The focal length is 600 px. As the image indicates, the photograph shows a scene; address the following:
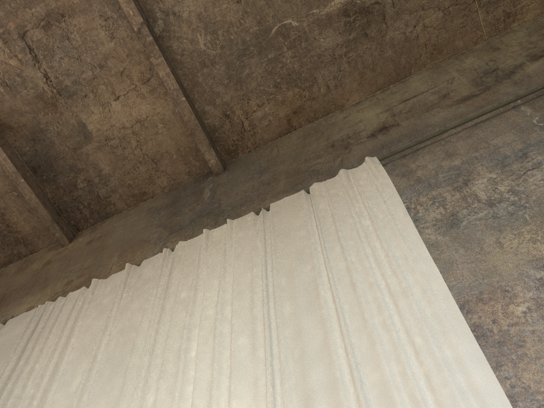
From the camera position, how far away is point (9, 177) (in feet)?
33.9

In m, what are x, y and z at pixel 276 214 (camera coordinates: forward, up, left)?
(7.60, -0.13, -0.05)

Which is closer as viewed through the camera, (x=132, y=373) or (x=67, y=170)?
(x=132, y=373)

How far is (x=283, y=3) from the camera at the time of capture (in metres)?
9.73

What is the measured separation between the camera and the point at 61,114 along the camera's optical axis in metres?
10.3

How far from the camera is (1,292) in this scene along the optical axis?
1033cm

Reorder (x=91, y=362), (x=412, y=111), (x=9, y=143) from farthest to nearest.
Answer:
(x=9, y=143)
(x=412, y=111)
(x=91, y=362)

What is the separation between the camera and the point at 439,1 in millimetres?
9815

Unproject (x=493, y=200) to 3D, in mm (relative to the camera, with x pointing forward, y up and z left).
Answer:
(6023, 25, -2169)

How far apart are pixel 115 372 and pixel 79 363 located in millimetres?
729

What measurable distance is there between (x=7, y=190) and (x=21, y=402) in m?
5.43

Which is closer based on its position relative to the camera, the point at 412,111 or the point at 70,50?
the point at 412,111

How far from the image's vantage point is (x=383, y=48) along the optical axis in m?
10.1

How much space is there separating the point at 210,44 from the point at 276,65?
3.65 feet

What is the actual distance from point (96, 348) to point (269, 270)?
7.10ft

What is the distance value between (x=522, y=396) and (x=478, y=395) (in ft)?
0.97

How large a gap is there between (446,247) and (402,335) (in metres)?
1.33

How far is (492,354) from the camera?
4.30m

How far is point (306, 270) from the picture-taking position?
6.10 m

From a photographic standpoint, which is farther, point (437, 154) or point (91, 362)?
point (437, 154)

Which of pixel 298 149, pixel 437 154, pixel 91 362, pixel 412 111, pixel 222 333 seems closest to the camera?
pixel 222 333

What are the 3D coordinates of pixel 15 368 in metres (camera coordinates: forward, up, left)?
(7.15, -2.03, 3.17)

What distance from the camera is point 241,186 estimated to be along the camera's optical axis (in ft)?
31.0
